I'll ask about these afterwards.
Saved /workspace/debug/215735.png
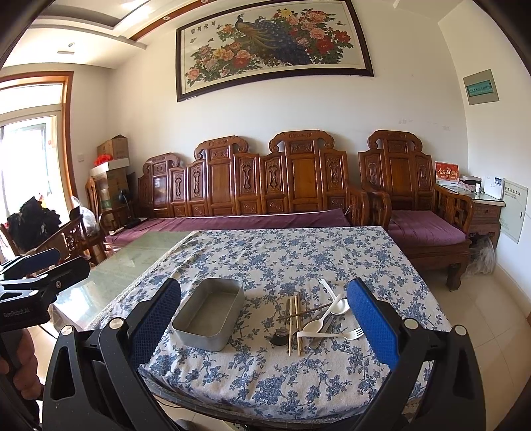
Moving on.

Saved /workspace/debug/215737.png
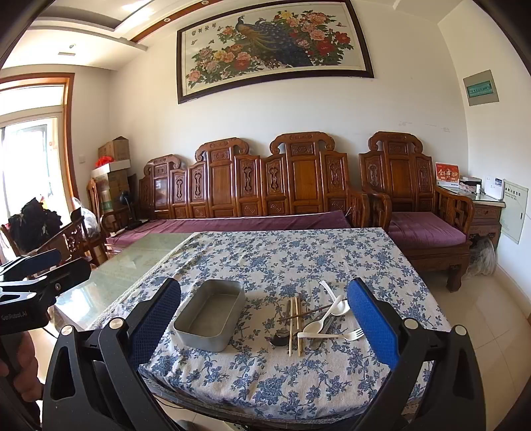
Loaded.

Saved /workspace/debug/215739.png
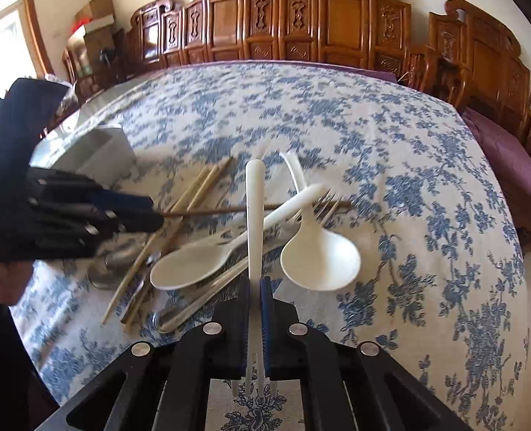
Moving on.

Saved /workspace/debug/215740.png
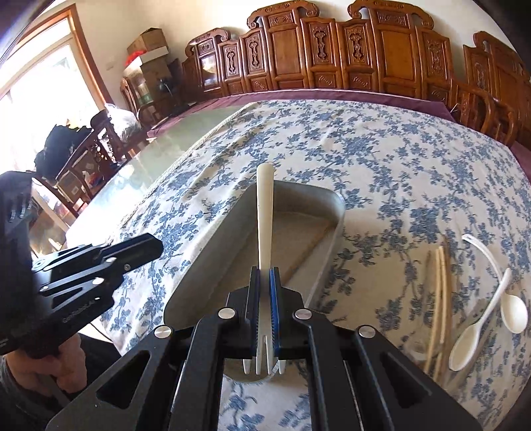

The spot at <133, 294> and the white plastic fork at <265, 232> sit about 0.26 meters from each other.
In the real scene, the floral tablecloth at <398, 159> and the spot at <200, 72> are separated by 1.80 meters, point to point.
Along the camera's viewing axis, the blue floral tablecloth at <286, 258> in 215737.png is 0.74 meters out.
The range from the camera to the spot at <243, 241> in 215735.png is 0.90 meters.
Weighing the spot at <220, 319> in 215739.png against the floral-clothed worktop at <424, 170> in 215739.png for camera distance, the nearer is the spot at <220, 319> in 215739.png.
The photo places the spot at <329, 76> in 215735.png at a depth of 1.30 meters.
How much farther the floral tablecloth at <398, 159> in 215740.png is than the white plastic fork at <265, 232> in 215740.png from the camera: 0.18 meters.
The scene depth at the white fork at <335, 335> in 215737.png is 0.37 meters.
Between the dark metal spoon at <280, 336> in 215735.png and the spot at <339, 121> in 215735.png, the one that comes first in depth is the dark metal spoon at <280, 336> in 215735.png.
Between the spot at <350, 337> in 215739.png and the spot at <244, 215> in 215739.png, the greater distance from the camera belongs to the spot at <244, 215> in 215739.png.
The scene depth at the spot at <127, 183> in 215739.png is 0.26 meters.
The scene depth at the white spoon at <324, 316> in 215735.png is 0.43 meters.
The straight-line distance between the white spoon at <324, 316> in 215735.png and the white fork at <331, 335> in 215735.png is 0.06 meters.
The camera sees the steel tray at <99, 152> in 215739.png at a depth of 0.22 meters.
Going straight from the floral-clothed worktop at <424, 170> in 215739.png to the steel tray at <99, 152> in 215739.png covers 0.40 meters.
